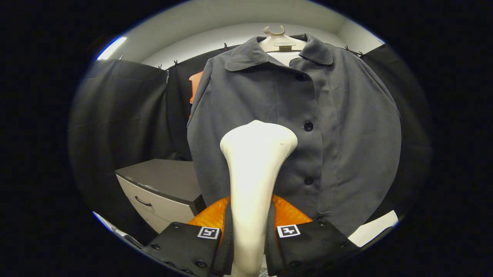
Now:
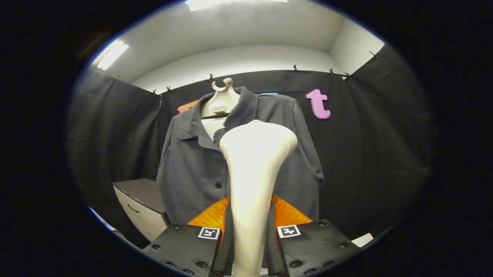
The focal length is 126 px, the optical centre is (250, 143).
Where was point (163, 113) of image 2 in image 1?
[172, 86]
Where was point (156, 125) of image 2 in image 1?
[165, 100]
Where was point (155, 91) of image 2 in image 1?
[161, 66]
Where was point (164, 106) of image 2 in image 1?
[172, 80]
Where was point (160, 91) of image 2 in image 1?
[167, 66]
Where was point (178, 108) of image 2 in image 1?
[190, 78]
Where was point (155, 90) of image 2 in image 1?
[161, 65]
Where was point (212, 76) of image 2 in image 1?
[226, 45]
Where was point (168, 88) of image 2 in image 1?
[176, 62]
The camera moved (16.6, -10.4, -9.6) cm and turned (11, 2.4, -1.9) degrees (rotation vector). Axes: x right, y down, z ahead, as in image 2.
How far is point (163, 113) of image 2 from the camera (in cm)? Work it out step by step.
Match in image 1: (172, 86)
Lens distortion: too large to triangulate
Depth ≈ 117.0 cm
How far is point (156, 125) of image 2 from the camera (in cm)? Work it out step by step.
Match in image 1: (165, 100)
Lens distortion: too large to triangulate
Depth ≈ 115.2 cm
